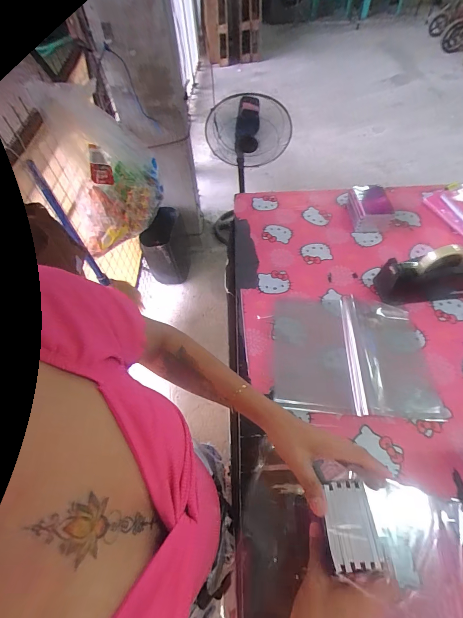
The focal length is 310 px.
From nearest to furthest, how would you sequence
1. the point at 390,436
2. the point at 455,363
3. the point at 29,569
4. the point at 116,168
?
the point at 29,569, the point at 390,436, the point at 455,363, the point at 116,168

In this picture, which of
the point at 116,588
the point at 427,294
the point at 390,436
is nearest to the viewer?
the point at 116,588

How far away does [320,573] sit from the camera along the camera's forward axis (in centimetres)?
37.5

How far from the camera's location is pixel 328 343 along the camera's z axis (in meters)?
0.676

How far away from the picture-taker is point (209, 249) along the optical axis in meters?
2.213

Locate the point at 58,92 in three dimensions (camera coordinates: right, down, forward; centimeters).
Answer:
(-51.1, -63.8, 91.4)

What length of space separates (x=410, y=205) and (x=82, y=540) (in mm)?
1091

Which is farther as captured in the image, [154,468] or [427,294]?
[427,294]

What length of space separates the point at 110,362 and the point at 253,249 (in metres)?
0.660

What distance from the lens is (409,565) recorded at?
0.458m

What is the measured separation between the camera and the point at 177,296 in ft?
6.504

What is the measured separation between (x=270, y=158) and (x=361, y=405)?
1612 mm

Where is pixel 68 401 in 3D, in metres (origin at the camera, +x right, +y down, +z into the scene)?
(-0.124, 0.070, 0.235)

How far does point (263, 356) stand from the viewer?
2.214 ft

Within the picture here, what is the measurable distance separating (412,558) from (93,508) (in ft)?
1.642

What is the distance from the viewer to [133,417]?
270mm

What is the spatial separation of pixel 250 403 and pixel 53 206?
0.942 metres

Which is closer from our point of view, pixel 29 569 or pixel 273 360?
pixel 29 569

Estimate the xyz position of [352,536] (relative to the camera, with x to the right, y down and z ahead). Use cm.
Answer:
(14.6, 27.3, 37.3)

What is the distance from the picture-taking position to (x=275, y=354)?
0.674 meters

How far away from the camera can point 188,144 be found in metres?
1.676

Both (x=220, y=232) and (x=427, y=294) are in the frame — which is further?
(x=220, y=232)

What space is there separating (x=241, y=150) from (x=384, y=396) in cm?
164.6
